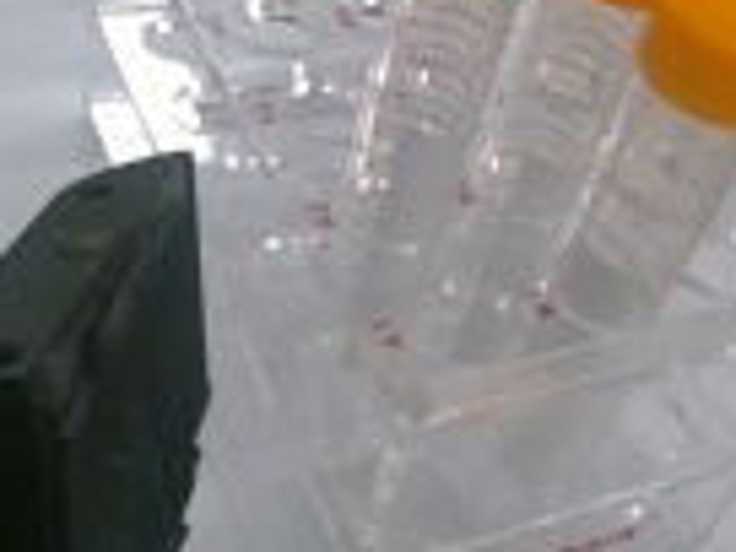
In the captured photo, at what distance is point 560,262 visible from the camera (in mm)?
173

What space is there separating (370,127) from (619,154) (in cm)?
3.5

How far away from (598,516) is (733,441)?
26mm

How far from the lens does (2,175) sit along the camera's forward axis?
26.8 cm

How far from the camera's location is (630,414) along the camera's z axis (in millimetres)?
171

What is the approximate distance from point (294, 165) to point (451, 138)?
3.0 centimetres

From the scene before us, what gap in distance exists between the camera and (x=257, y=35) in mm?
203

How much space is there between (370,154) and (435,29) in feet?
0.082

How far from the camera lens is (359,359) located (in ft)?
0.528

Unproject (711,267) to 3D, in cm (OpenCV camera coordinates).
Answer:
(5.4, -0.1, 18.1)

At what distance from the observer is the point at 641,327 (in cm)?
16.6

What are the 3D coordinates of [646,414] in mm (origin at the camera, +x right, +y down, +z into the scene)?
(42, 21, 176)

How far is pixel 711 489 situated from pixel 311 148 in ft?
0.302

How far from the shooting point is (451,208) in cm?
17.4

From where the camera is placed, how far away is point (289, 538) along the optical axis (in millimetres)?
205

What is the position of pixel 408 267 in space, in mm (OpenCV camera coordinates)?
(6, -1, 169)

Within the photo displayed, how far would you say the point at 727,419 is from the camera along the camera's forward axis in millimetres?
187
